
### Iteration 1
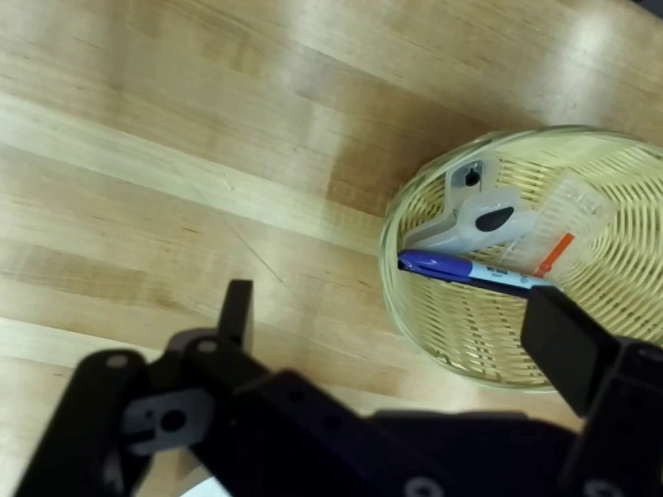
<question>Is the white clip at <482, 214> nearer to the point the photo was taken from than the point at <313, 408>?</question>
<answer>No</answer>
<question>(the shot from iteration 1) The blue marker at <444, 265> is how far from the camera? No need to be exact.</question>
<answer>32 cm</answer>

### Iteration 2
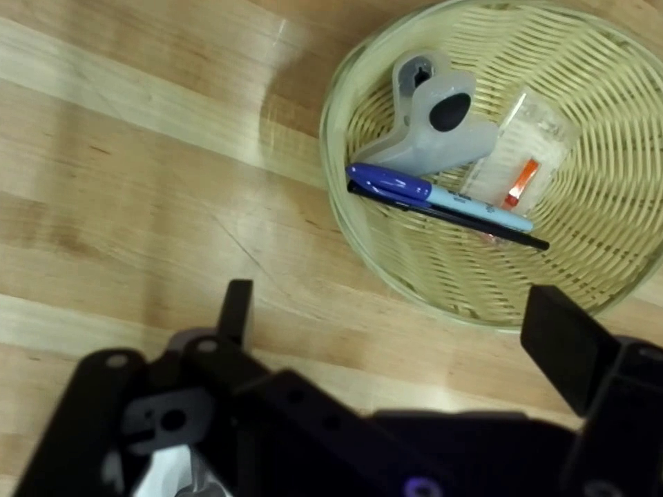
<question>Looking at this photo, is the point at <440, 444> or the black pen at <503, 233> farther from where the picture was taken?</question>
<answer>The black pen at <503, 233></answer>
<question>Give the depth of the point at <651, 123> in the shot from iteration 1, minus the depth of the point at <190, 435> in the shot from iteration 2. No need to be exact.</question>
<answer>25 cm</answer>
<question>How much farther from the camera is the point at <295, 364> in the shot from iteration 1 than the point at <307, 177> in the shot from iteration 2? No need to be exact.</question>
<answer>7 cm</answer>
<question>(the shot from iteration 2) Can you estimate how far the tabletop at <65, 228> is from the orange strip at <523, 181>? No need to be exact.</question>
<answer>27 cm</answer>
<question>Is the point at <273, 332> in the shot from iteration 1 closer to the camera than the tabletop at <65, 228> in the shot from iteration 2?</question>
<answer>No</answer>
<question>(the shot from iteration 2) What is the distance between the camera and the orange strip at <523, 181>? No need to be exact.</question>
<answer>33 cm</answer>
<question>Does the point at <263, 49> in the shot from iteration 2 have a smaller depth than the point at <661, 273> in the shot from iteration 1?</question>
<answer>Yes</answer>
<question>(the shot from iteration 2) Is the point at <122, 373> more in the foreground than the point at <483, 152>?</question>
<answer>Yes</answer>
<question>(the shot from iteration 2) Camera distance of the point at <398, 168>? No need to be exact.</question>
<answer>28 cm</answer>
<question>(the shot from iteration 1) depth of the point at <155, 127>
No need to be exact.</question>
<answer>27 cm</answer>
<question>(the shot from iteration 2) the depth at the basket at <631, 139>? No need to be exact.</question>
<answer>32 cm</answer>
